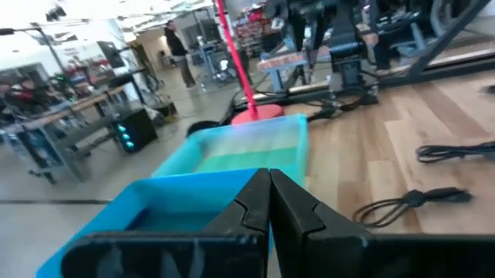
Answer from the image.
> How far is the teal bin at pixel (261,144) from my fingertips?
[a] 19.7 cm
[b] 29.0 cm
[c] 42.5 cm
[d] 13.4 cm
[c] 42.5 cm
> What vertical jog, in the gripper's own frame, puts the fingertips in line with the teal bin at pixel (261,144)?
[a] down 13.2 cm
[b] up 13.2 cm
[a] down 13.2 cm
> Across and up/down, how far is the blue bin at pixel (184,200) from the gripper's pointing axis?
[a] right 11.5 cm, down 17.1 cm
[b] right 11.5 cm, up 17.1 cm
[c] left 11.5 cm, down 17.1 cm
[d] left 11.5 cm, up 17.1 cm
[c] left 11.5 cm, down 17.1 cm
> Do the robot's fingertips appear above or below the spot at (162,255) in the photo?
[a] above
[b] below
[a] above
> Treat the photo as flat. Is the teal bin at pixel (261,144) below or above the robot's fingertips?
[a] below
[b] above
[b] above
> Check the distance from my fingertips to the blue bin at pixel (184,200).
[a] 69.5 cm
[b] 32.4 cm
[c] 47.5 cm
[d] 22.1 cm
[b] 32.4 cm
